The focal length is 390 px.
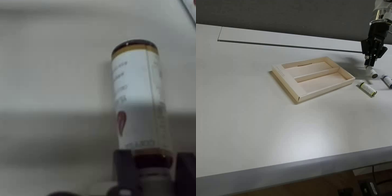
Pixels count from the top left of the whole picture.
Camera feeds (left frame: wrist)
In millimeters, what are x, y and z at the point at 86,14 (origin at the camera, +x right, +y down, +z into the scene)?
(-7, -51, 246)

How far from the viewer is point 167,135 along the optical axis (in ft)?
0.590

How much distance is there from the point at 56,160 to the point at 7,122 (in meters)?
0.034

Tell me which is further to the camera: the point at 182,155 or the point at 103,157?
the point at 103,157

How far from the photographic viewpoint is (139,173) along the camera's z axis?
17.0 centimetres

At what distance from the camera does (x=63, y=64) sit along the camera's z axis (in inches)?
9.09

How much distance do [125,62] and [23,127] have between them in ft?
0.216

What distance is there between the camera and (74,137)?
8.57 inches

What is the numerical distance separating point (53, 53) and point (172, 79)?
0.075 metres

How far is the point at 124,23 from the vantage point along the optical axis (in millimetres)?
250

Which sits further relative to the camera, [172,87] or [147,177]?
[172,87]

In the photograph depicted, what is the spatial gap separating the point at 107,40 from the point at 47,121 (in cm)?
6.5

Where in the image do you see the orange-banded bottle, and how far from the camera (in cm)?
(140, 96), 18.7 cm

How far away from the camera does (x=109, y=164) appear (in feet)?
0.713

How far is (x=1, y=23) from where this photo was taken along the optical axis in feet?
0.755

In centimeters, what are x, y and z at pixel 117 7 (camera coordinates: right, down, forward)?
(1.2, -5.7, 25.3)

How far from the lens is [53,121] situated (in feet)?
0.716

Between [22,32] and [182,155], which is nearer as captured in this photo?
[182,155]
